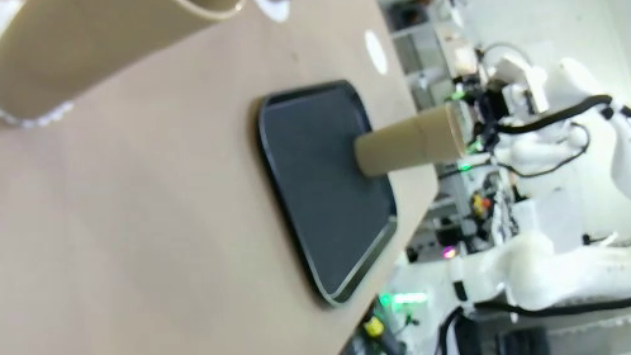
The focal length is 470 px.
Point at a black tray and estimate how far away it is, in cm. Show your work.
Location: (338, 209)
Opposite edges: (299, 91), (363, 276)
Span in pixels = sqrt((363 - 299)**2 + (276 - 91)**2) = 196 px
True span ~ 26.1 cm
Distance from the camera = focal length * true span / span in pixels = 470 * 26.1 / 196 = 62.6 cm
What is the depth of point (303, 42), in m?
0.634
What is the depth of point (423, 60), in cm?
449.2
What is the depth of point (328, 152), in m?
0.624
